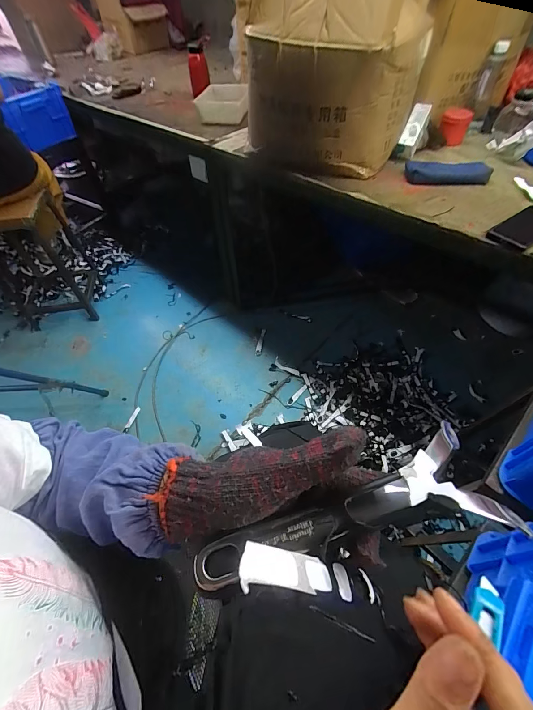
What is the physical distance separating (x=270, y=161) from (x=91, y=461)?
0.91 meters

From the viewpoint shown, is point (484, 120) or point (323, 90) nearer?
point (323, 90)

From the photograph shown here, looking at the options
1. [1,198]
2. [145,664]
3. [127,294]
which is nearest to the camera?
[145,664]

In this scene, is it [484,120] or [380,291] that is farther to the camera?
[380,291]

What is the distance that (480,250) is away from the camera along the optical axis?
1230 mm

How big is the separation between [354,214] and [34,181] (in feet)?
4.23

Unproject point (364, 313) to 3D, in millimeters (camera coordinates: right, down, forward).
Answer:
(492, -209, 1574)

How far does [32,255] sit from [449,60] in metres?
2.02

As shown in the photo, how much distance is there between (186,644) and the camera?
0.30 meters

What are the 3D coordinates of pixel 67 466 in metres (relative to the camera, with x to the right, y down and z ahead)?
(-0.178, 0.100, 0.277)

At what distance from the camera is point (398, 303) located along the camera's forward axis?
152.0 cm

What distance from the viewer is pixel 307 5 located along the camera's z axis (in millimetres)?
661

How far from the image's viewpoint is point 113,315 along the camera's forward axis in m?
1.60

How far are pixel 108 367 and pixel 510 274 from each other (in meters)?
1.72

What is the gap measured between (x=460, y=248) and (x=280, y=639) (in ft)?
4.56

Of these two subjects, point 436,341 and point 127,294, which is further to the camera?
point 127,294

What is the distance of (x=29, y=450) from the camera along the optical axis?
270mm

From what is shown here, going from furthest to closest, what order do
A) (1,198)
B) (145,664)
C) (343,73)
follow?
(1,198) → (343,73) → (145,664)

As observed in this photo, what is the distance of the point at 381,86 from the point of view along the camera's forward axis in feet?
2.22

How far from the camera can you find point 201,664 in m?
0.30

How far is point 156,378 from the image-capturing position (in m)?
1.31

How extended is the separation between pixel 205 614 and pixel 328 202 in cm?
120.5

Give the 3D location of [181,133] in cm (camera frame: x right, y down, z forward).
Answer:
(-31.4, -81.7, 114.5)
